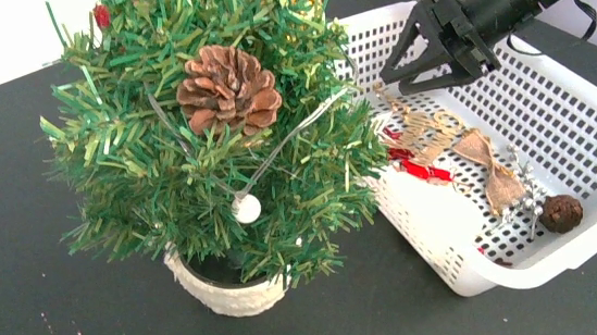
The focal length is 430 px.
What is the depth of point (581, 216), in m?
0.408
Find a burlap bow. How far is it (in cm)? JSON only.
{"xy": [489, 158], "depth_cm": 48.2}
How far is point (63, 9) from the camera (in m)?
0.557
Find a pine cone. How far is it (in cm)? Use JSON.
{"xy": [228, 87], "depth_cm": 17.4}
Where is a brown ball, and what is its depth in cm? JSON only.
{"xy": [561, 212], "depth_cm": 40.9}
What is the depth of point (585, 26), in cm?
70.5
